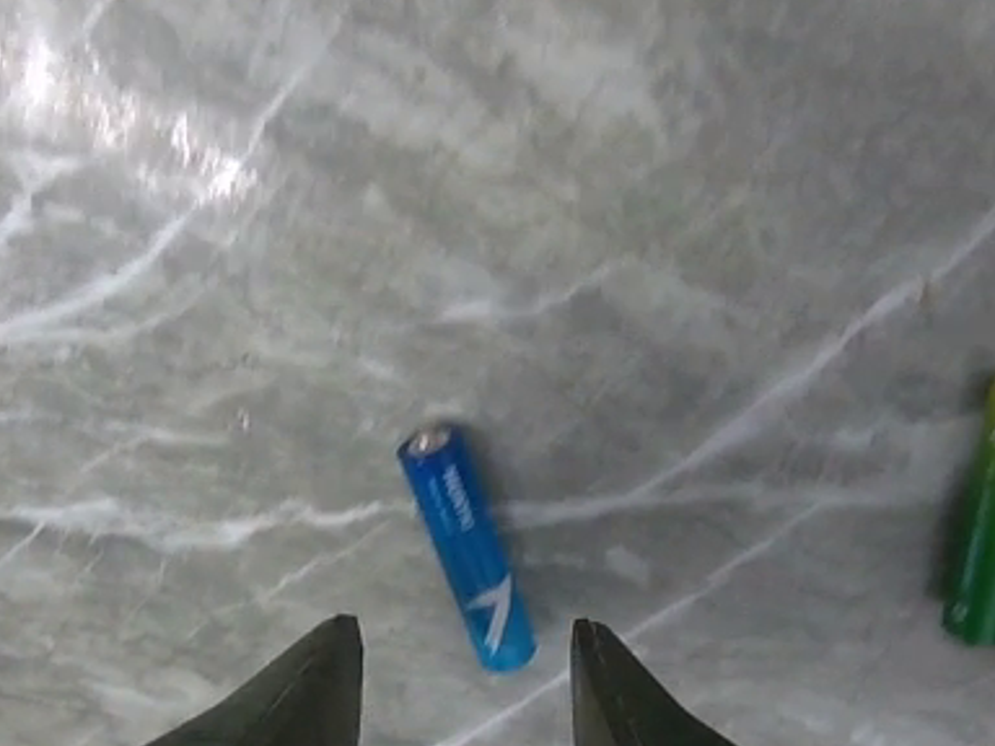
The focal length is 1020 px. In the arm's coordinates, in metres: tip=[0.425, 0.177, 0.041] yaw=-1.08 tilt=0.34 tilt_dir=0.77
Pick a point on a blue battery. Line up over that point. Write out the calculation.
Blue battery: at (434, 457)
Where the gripper would land: (472, 584)
Error right in the picture ~ -0.005 m
Error up in the picture ~ 0.022 m
Picture right, in the arm's axes = (cos(yaw), sin(yaw)) = (cos(-1.08), sin(-1.08)) = (0.471, -0.882)
Picture up, in the arm's axes = (-sin(yaw), cos(yaw)) = (0.882, 0.471)
Move = error right * picture right + error up * picture up = -0.005 * (0.471, -0.882) + 0.022 * (0.882, 0.471) = (0.017, 0.015) m
Goal = tip + move = (0.425, 0.177) + (0.017, 0.015) = (0.442, 0.192) m
Distance to move = sqrt(0.017**2 + 0.015**2) = 0.023 m
Lined up already (within 0.02 m)? 0.023 >= 0.02, so no
